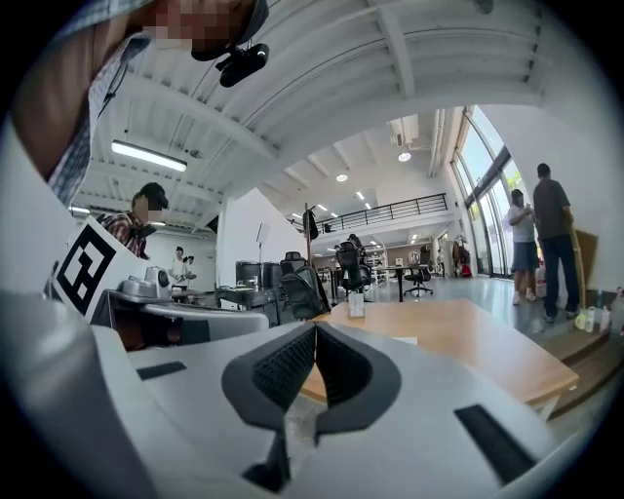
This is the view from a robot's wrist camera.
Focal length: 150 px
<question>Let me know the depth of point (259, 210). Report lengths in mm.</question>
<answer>3834 millimeters from the camera.</answer>
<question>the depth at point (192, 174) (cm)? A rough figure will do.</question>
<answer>The depth is 217 centimeters.</answer>
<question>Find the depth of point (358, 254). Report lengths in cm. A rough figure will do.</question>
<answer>Roughly 242 centimeters from the viewpoint.</answer>
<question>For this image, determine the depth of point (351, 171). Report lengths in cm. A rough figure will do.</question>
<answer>About 578 centimeters.</answer>
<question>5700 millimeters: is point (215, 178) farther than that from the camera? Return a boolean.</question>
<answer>false</answer>
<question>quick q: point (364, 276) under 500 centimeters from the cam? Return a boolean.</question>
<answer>true</answer>
